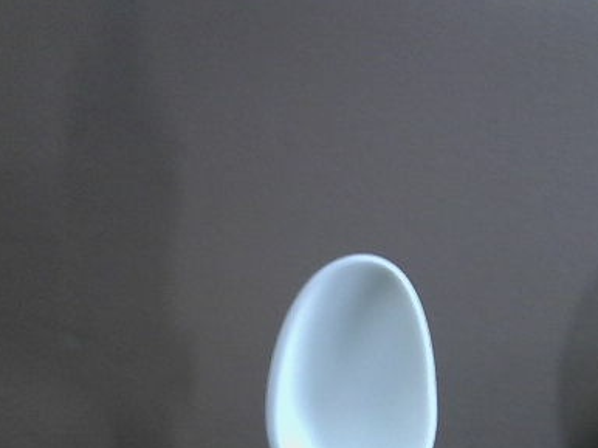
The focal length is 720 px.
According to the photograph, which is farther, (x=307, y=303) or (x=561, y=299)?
(x=561, y=299)

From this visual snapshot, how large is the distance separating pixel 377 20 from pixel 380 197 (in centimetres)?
5.9

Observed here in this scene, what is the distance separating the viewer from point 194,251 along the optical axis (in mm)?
240

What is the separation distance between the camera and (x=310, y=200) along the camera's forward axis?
246 mm

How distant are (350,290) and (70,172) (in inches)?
4.92

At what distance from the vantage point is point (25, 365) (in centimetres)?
23.3

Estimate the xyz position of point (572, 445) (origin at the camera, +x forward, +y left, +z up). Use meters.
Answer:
(0.262, -0.102, -0.083)

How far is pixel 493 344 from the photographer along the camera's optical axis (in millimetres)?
257

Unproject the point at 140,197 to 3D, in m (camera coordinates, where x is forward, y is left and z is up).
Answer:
(0.238, 0.052, 0.008)

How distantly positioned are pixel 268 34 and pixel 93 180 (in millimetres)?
75

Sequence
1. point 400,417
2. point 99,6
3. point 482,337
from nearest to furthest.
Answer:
point 400,417, point 99,6, point 482,337

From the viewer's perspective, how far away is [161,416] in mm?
239

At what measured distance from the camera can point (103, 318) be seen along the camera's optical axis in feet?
0.775

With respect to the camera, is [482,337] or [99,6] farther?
[482,337]

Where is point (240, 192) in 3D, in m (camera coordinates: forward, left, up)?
(0.243, 0.019, 0.010)

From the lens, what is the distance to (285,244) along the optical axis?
0.245 meters

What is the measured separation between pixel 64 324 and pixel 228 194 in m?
0.069

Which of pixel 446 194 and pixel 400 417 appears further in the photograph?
pixel 446 194

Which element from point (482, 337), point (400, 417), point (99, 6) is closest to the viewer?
point (400, 417)

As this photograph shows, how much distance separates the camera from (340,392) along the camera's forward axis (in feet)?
0.471

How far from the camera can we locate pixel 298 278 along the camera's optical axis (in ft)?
0.807

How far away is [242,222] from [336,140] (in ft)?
0.140

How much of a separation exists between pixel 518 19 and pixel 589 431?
152 millimetres
